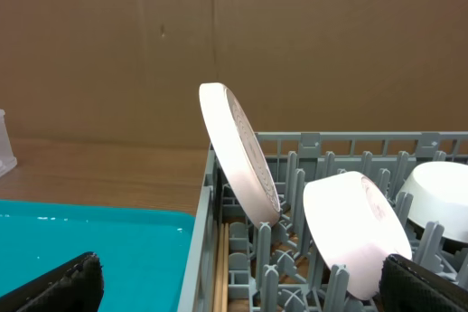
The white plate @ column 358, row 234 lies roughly 6.5 in from the fingertips.
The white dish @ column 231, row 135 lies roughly 7.0 in from the fingertips.
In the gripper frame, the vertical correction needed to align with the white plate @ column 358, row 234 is 3.0 in down.
